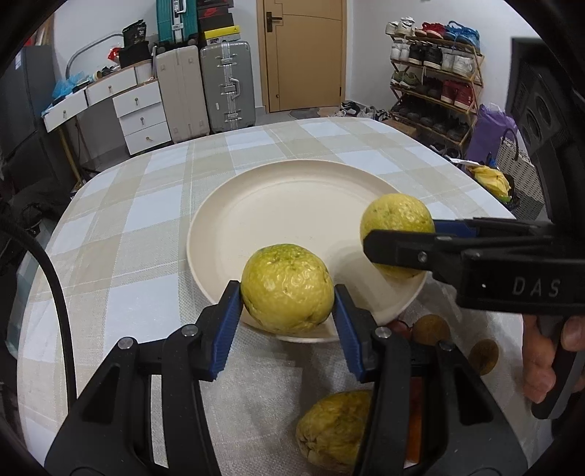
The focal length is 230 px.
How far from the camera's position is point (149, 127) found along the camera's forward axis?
151.0 cm

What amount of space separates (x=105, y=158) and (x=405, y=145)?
9.700 ft

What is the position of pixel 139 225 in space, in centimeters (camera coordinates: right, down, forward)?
(-18.8, -0.7, 24.3)

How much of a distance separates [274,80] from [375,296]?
3.019m

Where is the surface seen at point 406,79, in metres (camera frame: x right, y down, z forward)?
(1.087, -1.379, 1.496)

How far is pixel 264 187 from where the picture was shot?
9.85 inches

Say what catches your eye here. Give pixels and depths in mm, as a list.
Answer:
- cream plate (293,205): 232 mm
- yellow-green guava (287,282): 87 mm

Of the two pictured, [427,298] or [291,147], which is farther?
[291,147]

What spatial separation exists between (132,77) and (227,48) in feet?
2.685

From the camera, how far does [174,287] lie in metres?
0.181

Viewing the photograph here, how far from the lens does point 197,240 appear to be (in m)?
0.182

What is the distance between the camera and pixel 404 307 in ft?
0.424

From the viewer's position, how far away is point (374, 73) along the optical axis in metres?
2.208

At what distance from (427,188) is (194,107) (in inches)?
74.64

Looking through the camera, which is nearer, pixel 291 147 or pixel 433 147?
pixel 291 147

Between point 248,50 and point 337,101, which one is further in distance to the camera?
point 337,101

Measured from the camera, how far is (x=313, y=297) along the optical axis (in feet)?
0.291

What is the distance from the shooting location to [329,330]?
0.408 ft
